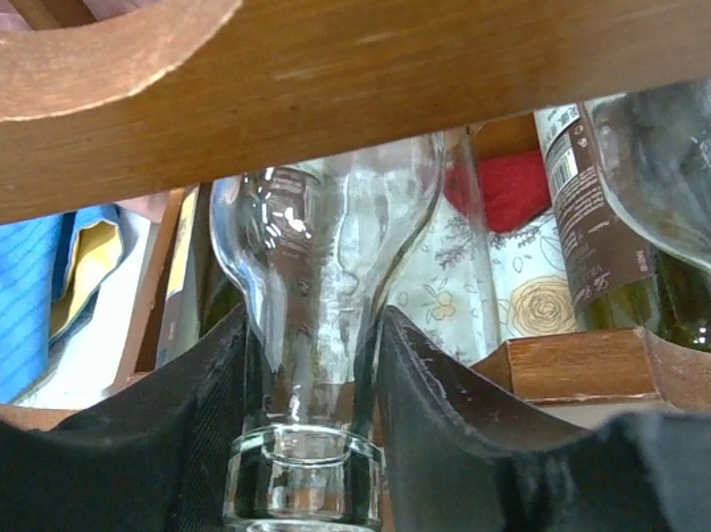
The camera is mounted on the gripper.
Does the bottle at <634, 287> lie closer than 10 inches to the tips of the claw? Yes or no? yes
